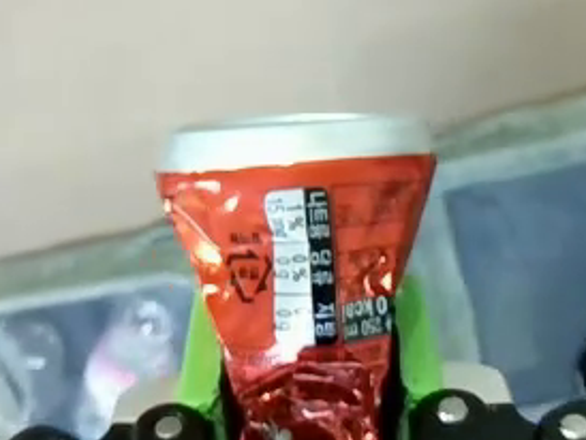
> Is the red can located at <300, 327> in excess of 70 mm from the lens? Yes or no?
Yes
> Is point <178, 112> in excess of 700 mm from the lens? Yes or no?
No
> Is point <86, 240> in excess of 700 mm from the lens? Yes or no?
No
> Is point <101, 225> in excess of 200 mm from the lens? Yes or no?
Yes
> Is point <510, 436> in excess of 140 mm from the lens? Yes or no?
No
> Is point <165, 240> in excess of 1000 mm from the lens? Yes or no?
No
